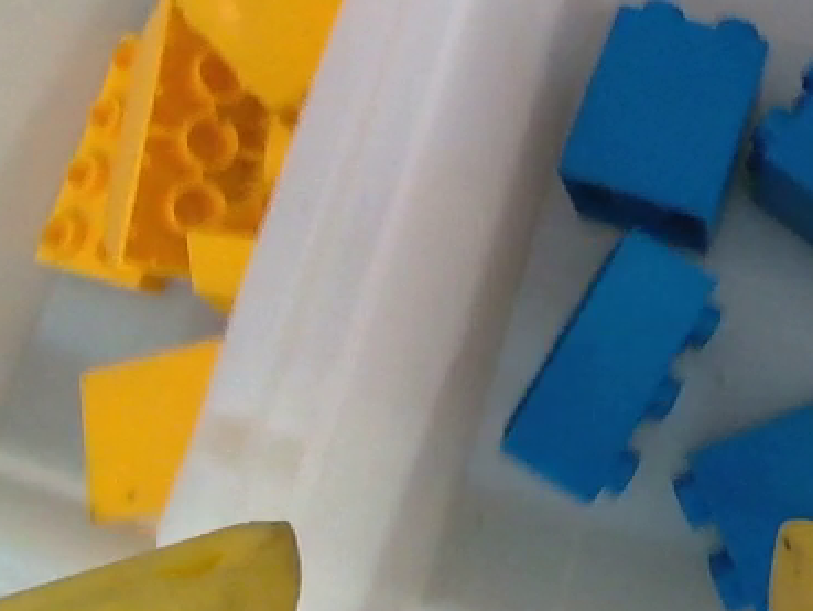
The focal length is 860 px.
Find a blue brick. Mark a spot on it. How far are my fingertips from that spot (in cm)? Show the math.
Where the fingertips would meet: pixel (539, 564), depth: about 9.3 cm
Blue brick: pixel (602, 380), depth: about 16.1 cm
Forward = object depth - fingertip depth = 16.1 - 9.3 = 6.8 cm
Right of the fingertips: about 1.2 cm
Down from the fingertips: about -0.9 cm
Total distance = sqrt(forward^2 + right^2 + down^2) = sqrt(6.8^2 + 1.2^2 + (-0.9)^2) = 7.0 cm
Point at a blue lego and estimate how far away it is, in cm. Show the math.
Pixel: (666, 109)
Edges: (587, 95), (741, 142)
Span in pixels = sqrt((741 - 587)^2 + (142 - 95)^2) = 161 px
Actual span: about 3.2 cm
Depth = focal length * actual span / span in pixels = 860 * 3.2 / 161 = 17.1 cm
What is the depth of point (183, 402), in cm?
17.4
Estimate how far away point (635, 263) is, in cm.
16.4
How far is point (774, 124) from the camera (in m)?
0.167
